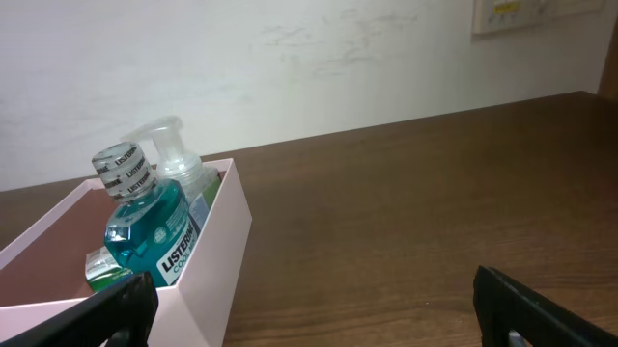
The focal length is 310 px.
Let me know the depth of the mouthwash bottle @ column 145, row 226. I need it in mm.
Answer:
About 218 mm.
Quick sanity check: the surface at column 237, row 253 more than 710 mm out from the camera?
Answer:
Nope.
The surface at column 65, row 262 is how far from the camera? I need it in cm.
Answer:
About 34.2 cm.
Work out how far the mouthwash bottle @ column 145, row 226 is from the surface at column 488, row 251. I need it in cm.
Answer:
About 31.1 cm.
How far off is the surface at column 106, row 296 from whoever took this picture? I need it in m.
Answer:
About 0.074 m.
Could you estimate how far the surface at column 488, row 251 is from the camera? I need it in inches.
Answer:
About 12.2 in.
